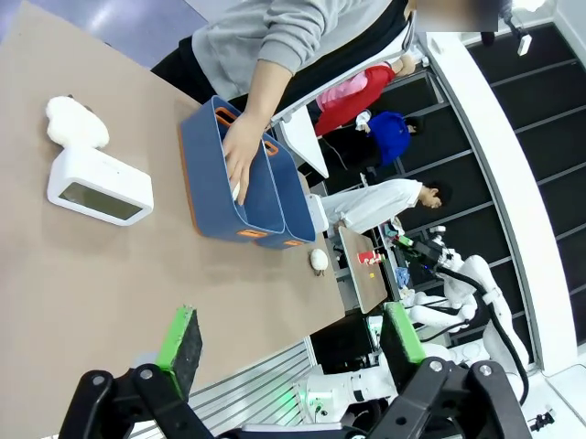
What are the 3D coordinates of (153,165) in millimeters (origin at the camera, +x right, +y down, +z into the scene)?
(-235, -99, 522)

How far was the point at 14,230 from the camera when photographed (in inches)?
10.43

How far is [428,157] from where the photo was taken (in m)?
3.925

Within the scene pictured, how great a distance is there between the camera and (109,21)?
1.511m

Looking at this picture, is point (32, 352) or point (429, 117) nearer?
point (32, 352)

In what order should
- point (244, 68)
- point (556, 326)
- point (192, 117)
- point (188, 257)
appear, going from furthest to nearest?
point (556, 326)
point (244, 68)
point (192, 117)
point (188, 257)

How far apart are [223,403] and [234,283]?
296 mm

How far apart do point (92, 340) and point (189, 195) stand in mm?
332

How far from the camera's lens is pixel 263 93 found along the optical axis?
63.8 cm

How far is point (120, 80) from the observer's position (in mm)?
491

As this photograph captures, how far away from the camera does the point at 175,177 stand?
56.7 centimetres

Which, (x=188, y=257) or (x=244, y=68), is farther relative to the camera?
(x=244, y=68)

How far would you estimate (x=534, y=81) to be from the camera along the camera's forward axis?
3.233 m

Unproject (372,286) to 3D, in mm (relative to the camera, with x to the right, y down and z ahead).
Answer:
(557, 435, 2250)

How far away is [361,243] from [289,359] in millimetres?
1476

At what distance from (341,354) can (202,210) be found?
1.830 m

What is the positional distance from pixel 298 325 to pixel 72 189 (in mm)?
650

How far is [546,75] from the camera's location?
123.89 inches

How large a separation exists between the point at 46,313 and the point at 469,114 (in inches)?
173.67

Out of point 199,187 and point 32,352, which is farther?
point 199,187

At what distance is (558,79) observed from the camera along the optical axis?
10.080ft

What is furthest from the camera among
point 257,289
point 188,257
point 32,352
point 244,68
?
point 244,68

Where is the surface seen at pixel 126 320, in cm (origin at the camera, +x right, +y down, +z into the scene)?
(-21.1, 12.3, 37.5)
